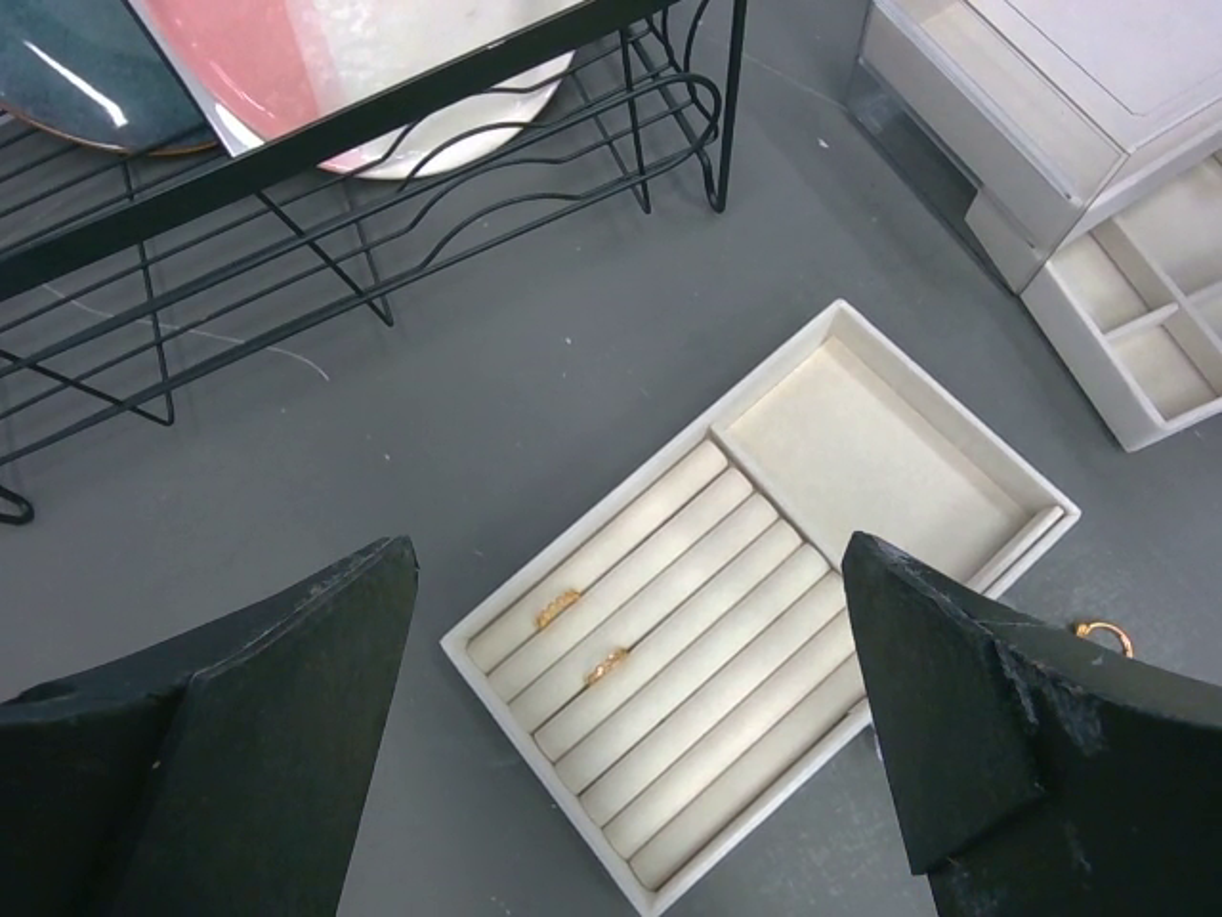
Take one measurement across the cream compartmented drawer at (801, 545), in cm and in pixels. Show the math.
Real span ≈ 23.0 cm
Edge pixels: (544, 783), (957, 403)
Span in pixels = sqrt((957 - 544)^2 + (783 - 403)^2) = 561 px
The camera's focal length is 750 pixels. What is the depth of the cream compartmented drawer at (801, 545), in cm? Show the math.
Depth = focal length * real span / span in pixels = 750 * 23.0 / 561 = 30.7 cm
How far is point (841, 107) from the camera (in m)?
0.39
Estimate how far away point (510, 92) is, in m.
0.39
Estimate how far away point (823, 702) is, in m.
0.29
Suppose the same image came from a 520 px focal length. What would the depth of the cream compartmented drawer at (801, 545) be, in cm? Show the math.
Depth = focal length * real span / span in pixels = 520 * 23.0 / 561 = 21.3 cm
